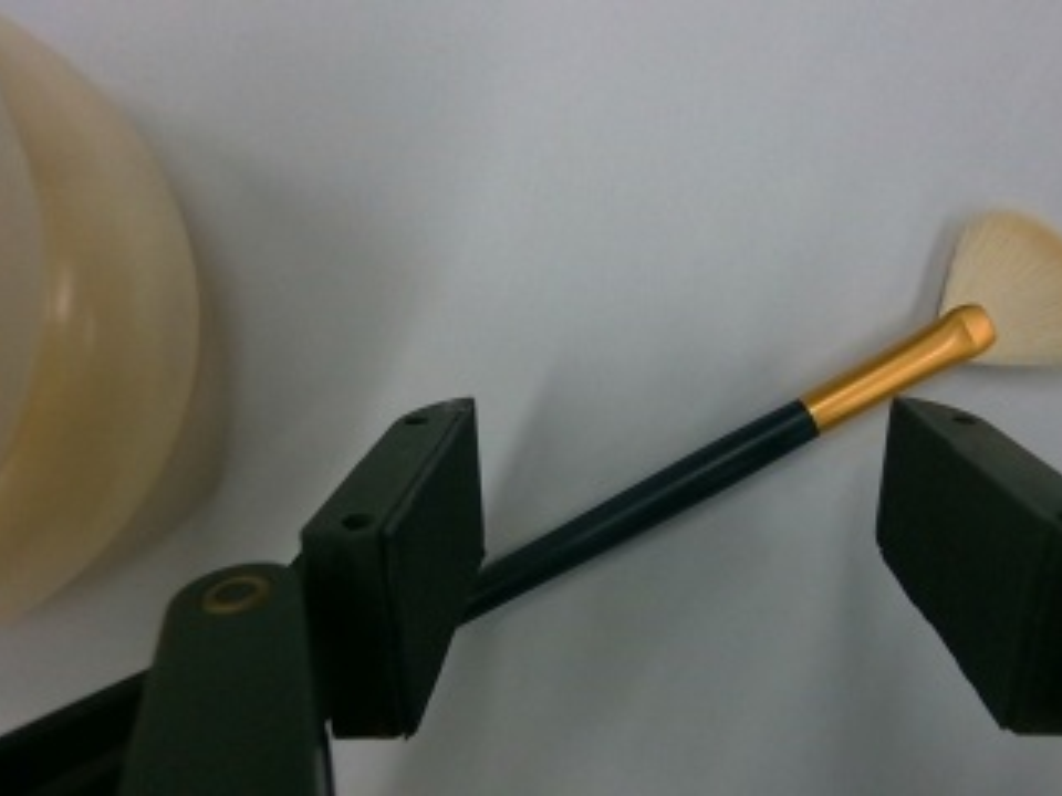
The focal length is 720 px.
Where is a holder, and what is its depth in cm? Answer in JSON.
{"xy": [51, 363], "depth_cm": 8.9}
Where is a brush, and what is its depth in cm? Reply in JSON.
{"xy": [705, 475], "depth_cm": 12.5}
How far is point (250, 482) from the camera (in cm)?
12.6
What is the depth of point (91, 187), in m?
0.098
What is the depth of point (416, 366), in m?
0.128
